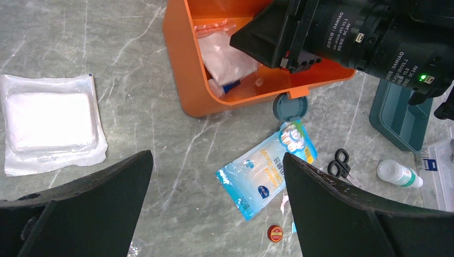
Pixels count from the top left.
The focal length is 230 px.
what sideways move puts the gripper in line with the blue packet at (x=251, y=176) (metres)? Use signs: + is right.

+0.04

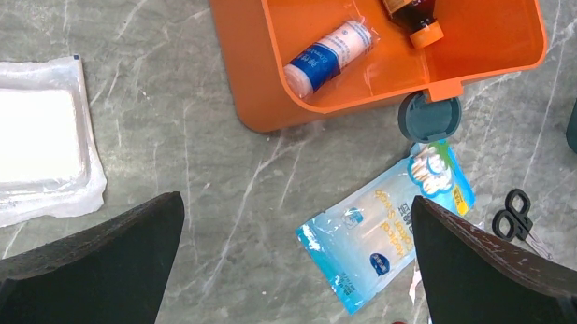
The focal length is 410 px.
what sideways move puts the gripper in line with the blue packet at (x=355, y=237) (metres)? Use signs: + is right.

+0.04

